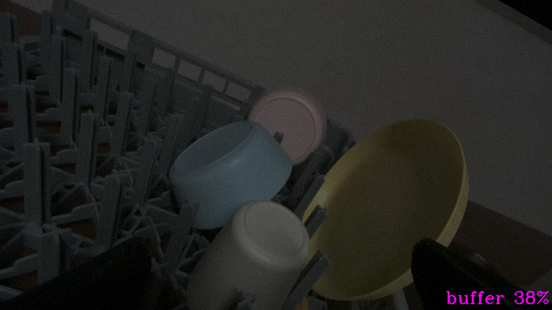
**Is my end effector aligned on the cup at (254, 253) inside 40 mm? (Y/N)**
N

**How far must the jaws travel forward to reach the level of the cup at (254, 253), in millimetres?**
52

